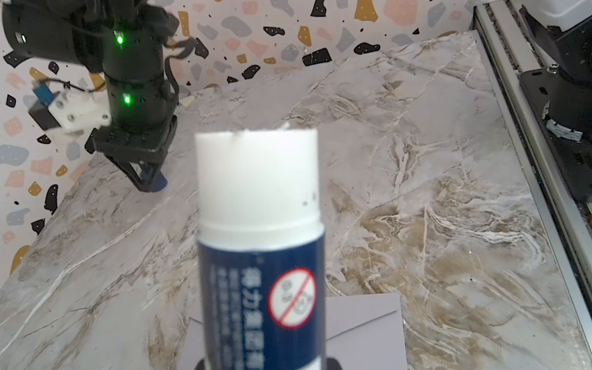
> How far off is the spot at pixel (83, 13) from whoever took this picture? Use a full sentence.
The spot at pixel (83, 13) lies at roughly 28.9 cm from the camera.
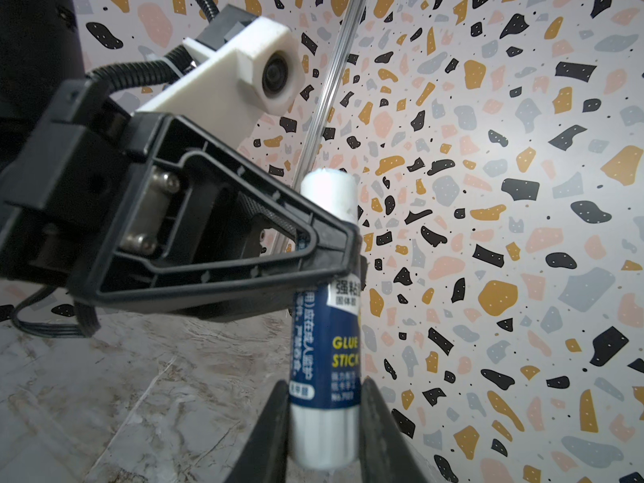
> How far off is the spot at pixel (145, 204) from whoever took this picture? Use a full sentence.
The spot at pixel (145, 204) lies at roughly 9.1 cm from the camera.
